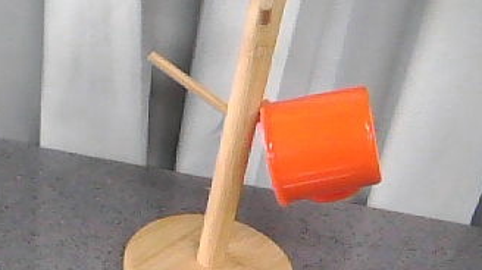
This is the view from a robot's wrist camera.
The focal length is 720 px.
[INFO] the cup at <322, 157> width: 6.8 cm.
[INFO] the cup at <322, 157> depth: 45.6 cm.
